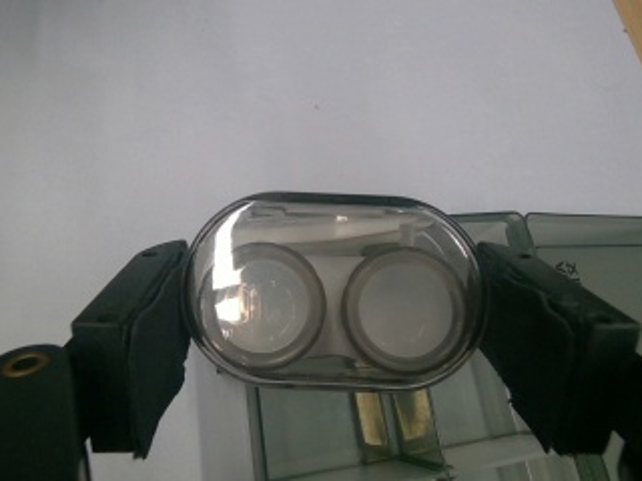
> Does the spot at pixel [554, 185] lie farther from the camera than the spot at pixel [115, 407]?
yes
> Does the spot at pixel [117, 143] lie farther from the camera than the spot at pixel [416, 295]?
yes
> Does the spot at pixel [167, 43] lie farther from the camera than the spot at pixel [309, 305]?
yes
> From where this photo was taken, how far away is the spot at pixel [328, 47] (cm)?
26.1 cm
